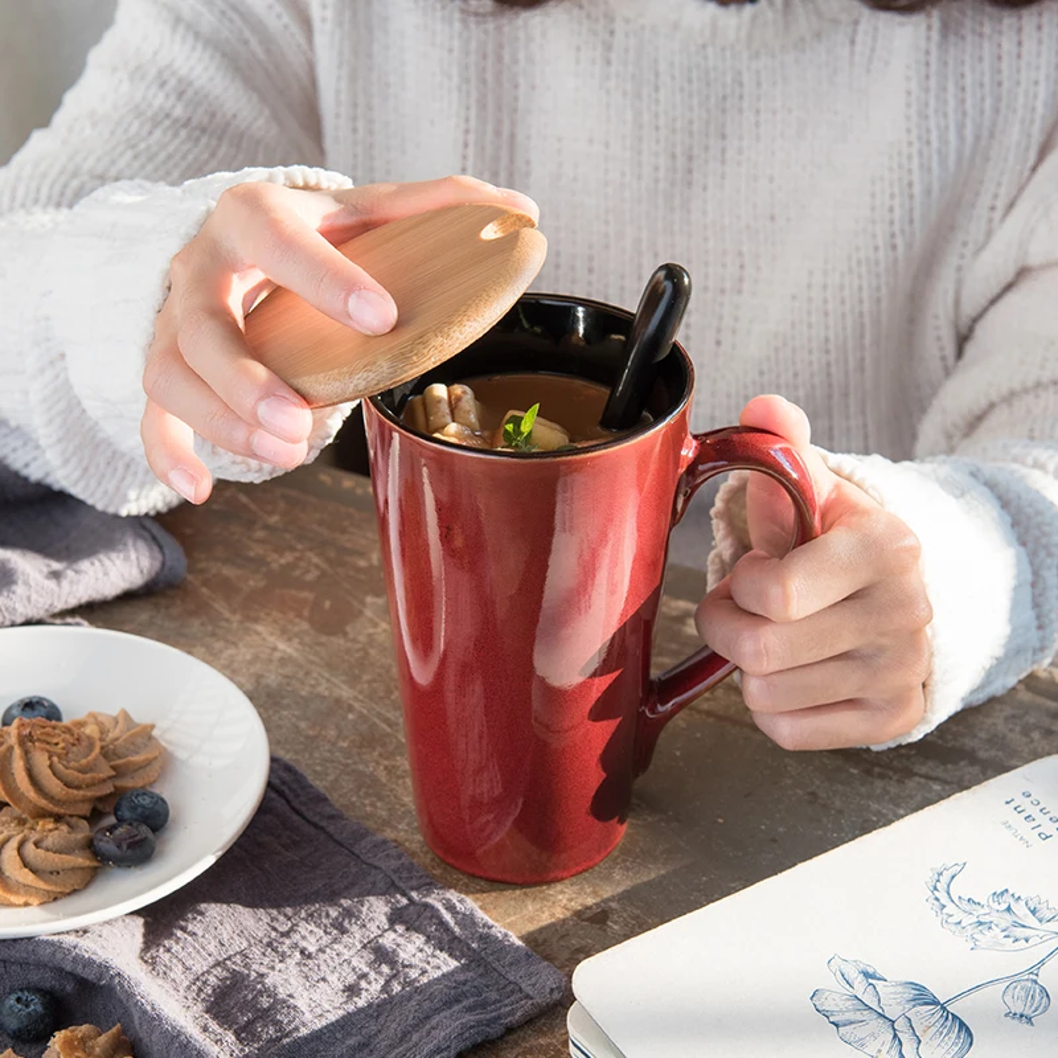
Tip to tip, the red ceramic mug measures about 0.16 m.
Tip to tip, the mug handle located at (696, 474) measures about 0.10 m.
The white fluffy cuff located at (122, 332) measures 0.11 m across.
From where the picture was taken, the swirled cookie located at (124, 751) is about 0.57 m away.
